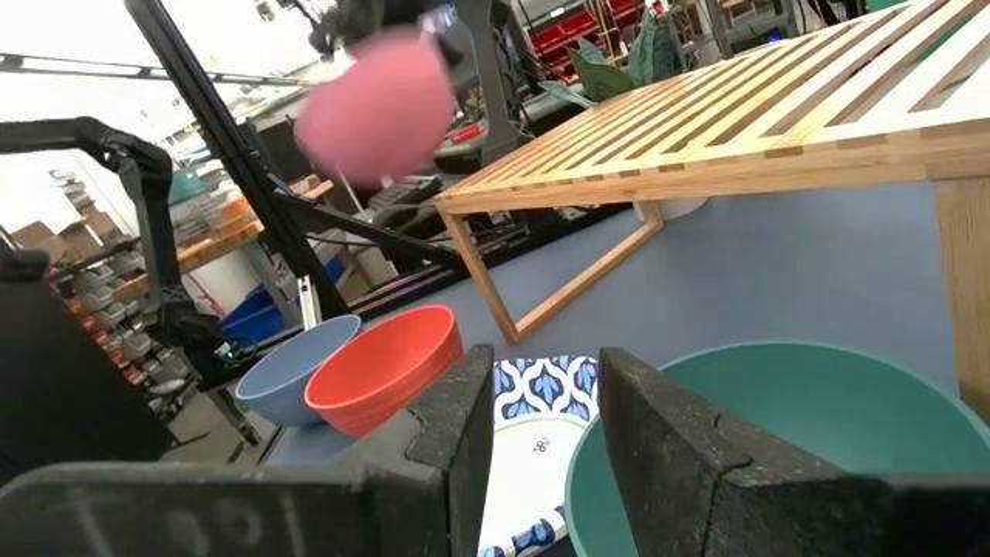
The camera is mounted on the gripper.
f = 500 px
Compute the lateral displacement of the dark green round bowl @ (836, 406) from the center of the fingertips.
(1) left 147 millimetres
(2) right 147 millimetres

2

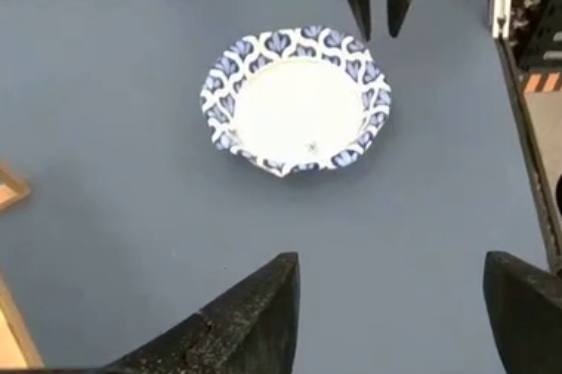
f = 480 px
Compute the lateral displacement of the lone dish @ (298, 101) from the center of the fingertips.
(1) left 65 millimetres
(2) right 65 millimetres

1

